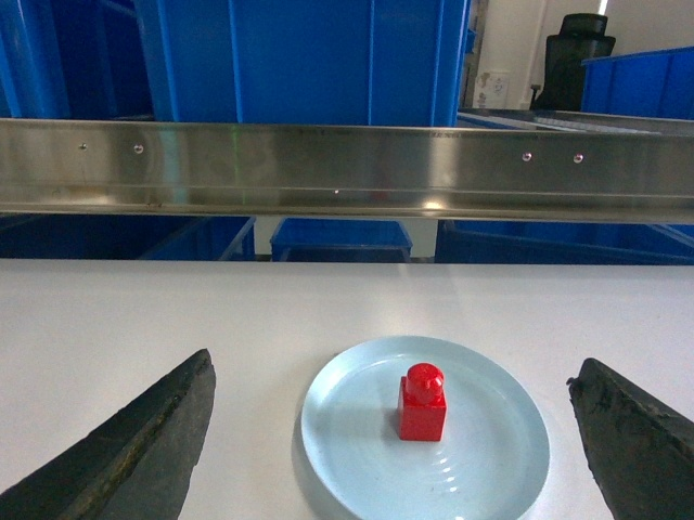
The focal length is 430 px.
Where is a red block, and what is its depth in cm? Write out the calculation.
Location: (423, 398)
Edges: (422, 363), (422, 440)
Apparent size = 440 - 363 = 77 px
Physical size ≈ 5.9 cm
Distance from the camera = focal length · physical size / apparent size = 430 · 5.9 / 77 = 32.9 cm
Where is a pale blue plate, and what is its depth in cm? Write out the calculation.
Location: (485, 471)
Edges: (301, 428), (544, 428)
Apparent size = 544 - 301 = 243 px
Physical size ≈ 18.0 cm
Distance from the camera = focal length · physical size / apparent size = 430 · 18.0 / 243 = 31.9 cm
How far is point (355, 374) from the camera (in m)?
0.382
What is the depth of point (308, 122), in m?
0.444
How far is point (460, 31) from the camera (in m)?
0.410
